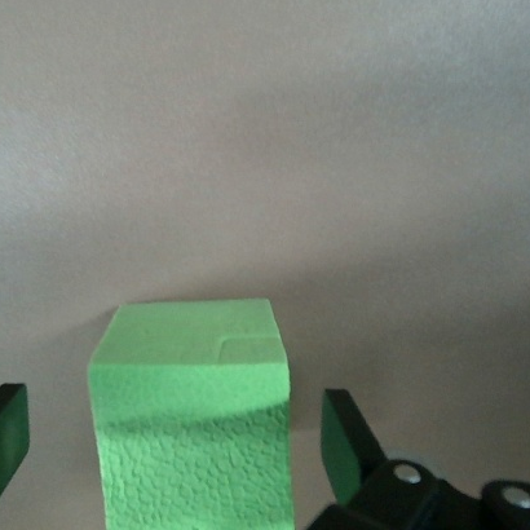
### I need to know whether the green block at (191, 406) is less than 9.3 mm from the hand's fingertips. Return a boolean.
False

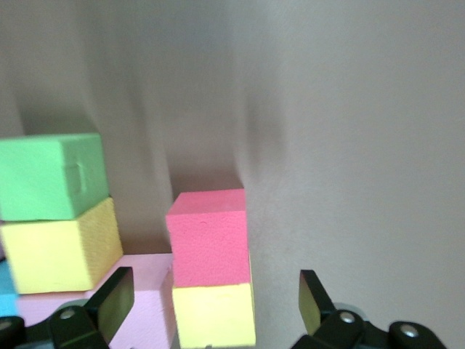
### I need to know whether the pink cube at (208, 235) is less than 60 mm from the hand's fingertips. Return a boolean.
True

